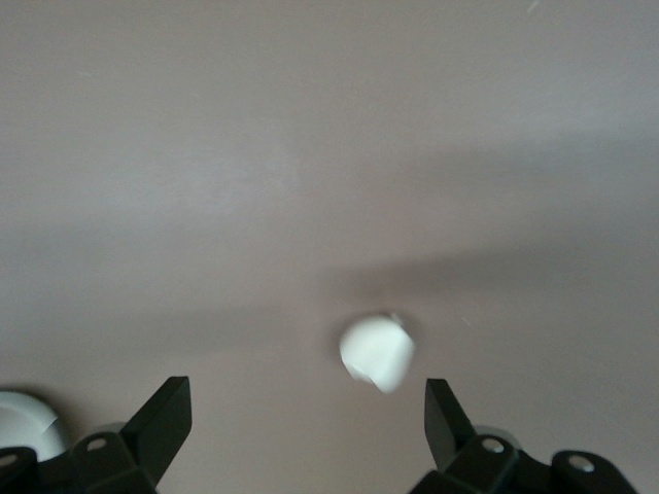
[INFO] range the surface at column 111, row 36 to the bun at pixel column 377, row 352 (centimetres): 31.8
[INFO] sensor-to-surface at column 245, row 188 distance (centimetres): 31.5
[INFO] the surface at column 587, row 244 z distance from camera (centimetres): 30.4
[INFO] viewer distance to the bun at pixel column 377, row 352 (centimetres): 31.7
